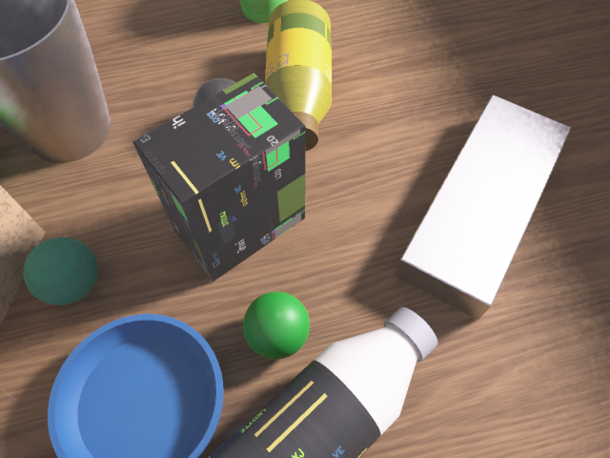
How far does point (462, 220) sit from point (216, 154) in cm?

16.7 cm

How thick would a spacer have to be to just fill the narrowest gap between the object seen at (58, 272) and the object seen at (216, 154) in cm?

5.2 cm

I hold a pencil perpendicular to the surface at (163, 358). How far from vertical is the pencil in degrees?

0 degrees

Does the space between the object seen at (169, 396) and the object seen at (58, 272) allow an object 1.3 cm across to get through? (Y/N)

Y

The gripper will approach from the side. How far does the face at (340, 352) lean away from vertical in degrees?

50 degrees

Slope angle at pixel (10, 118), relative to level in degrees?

83 degrees

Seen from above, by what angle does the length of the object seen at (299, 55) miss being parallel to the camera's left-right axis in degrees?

89 degrees

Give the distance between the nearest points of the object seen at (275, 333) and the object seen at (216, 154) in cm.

3.5 cm

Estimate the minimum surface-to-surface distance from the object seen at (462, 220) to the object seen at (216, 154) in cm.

7.4 cm

